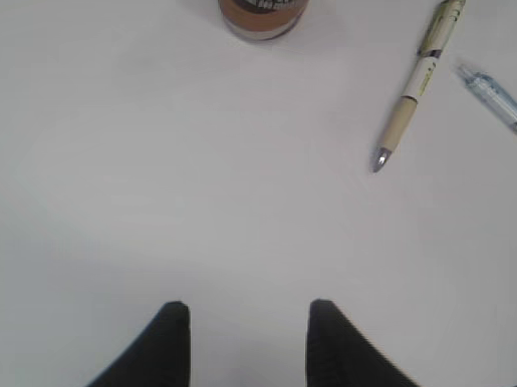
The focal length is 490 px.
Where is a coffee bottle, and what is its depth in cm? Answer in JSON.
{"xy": [258, 10], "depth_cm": 28.6}
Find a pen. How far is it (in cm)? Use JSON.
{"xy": [448, 12], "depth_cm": 33.9}
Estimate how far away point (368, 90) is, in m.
0.338
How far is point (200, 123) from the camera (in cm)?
32.1
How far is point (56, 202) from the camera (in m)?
0.303
